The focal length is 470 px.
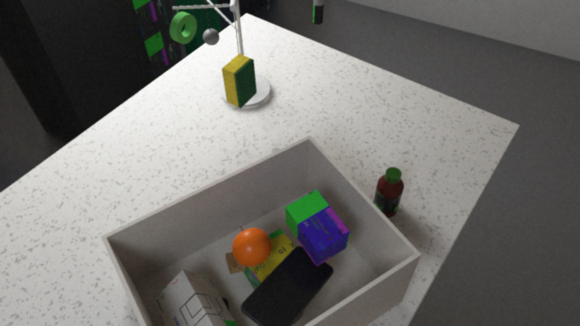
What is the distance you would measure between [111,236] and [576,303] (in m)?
1.742

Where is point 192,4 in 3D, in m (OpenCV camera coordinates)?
(-0.377, -0.616, 1.817)

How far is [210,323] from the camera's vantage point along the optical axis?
2.346 ft

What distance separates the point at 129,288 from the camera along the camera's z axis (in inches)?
26.88

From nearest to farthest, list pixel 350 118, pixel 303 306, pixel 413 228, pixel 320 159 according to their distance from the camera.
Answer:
pixel 303 306, pixel 320 159, pixel 413 228, pixel 350 118

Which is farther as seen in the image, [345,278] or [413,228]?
[413,228]

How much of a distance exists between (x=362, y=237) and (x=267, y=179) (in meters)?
0.205

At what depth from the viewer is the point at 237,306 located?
0.837 m

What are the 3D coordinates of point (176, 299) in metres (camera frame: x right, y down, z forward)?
(-0.185, 0.222, 0.762)

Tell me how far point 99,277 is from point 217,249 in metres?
0.223

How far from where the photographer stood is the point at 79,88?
175.7cm

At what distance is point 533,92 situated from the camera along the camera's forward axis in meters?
2.515

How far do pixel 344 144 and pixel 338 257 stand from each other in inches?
11.66

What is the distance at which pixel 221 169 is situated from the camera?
3.430 ft

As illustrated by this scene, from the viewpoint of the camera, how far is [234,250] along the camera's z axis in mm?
761

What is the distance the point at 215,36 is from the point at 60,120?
154.2 centimetres

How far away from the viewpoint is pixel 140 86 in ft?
6.615

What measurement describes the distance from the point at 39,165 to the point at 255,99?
1.699 feet

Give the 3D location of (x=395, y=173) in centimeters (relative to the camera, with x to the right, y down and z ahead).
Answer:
(20.0, 1.9, 88.8)

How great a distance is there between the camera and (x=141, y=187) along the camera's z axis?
1015mm

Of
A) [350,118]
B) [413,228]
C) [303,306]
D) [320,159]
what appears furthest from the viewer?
[350,118]

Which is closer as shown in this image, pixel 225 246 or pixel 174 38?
pixel 225 246
